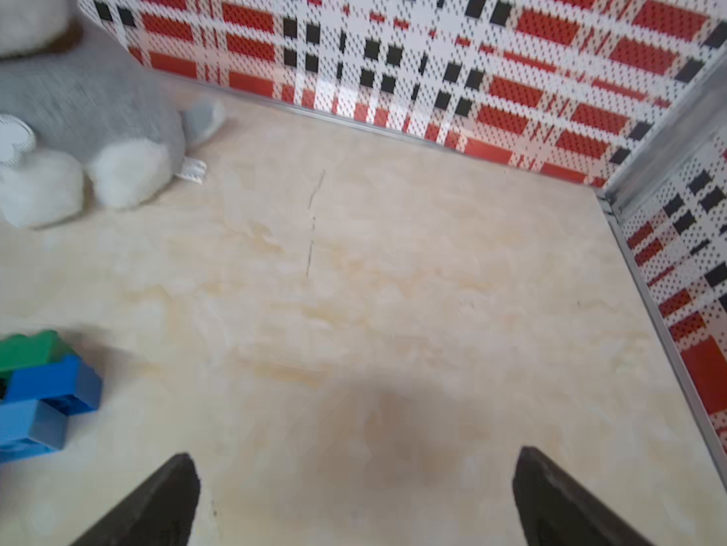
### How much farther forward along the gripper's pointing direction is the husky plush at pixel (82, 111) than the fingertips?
About 20.6 centimetres

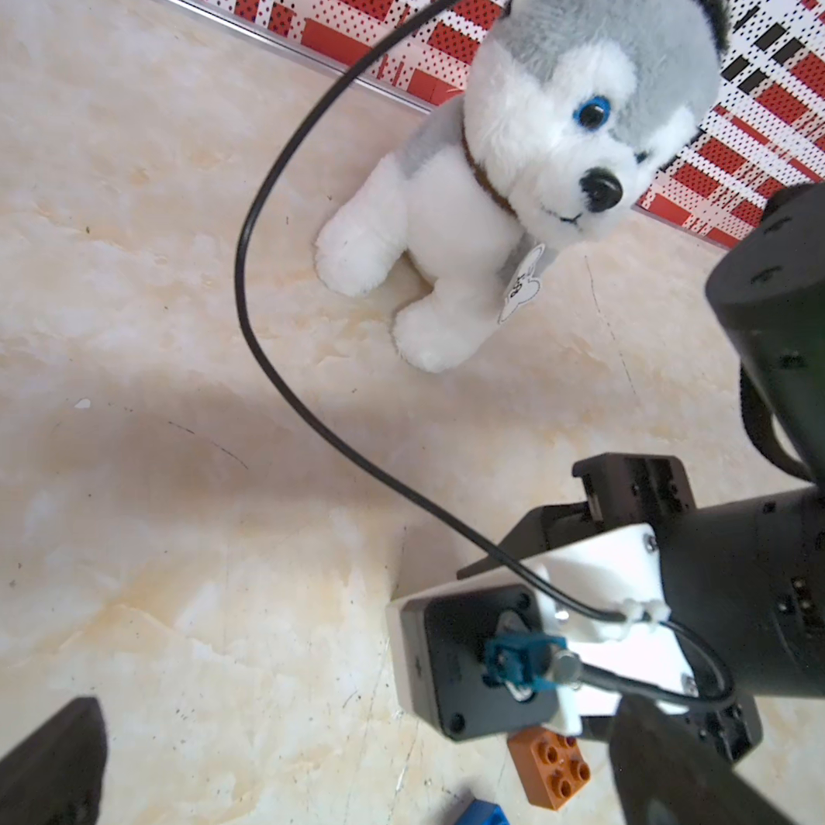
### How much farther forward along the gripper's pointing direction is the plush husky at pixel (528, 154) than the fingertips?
About 21.6 centimetres

